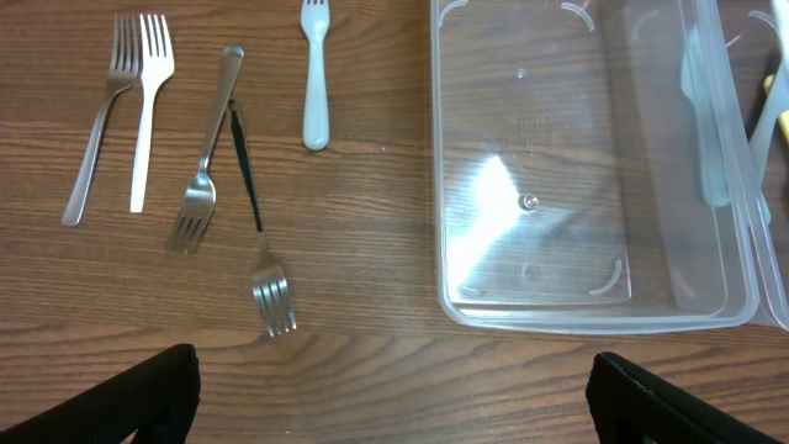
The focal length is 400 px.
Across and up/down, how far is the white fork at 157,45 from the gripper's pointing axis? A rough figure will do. Left: 21 cm, then up: 6 cm.
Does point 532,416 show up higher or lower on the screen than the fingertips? Lower.
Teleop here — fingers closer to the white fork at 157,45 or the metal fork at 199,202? The metal fork.
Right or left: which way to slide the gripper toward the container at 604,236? Right.
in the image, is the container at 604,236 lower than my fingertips No.
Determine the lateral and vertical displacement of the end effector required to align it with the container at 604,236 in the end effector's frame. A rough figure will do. Right: 17 cm, then down: 8 cm.
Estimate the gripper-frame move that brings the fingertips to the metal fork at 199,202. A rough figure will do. Left: 16 cm, then down: 5 cm, then forward: 23 cm.
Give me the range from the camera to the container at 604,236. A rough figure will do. 33 cm.
